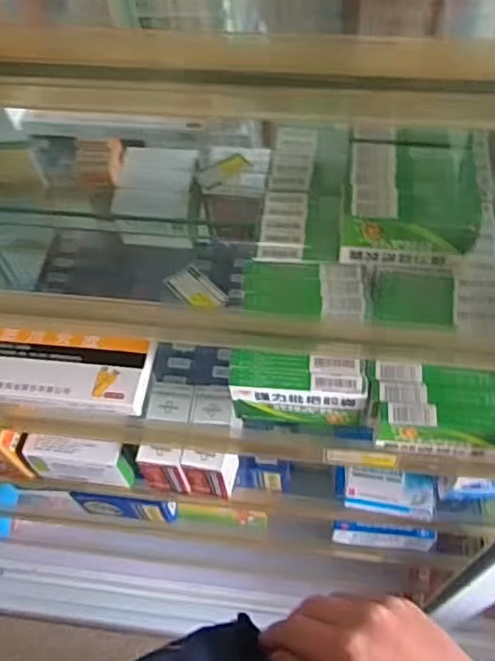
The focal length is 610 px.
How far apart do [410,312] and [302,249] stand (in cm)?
12.9

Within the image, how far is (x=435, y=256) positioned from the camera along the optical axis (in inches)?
23.19

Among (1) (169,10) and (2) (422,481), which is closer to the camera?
(2) (422,481)

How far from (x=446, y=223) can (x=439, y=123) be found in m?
0.400

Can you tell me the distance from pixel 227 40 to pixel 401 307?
59.9 cm

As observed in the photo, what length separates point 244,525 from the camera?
1.135 meters

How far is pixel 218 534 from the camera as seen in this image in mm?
1150

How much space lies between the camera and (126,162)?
100.1 cm

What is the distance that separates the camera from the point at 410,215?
55.4cm

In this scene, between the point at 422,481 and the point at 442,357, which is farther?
the point at 422,481

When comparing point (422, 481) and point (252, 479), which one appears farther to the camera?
point (252, 479)

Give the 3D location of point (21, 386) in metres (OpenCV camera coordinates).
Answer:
(-0.228, 0.057, 0.626)

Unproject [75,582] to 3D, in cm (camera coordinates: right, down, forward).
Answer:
(-36.4, 53.5, 130.8)

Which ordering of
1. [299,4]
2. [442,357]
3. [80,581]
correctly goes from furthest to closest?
1. [80,581]
2. [299,4]
3. [442,357]

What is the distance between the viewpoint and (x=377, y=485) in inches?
29.03

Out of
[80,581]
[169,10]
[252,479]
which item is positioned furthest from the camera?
[169,10]

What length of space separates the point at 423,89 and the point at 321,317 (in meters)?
0.477

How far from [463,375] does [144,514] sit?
0.560m

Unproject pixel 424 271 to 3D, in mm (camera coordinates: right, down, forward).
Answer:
(174, -57, 593)

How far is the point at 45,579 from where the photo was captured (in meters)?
1.318

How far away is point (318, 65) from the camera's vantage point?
3.099 ft

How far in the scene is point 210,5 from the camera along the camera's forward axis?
1544 millimetres

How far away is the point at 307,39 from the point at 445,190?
50.1 cm
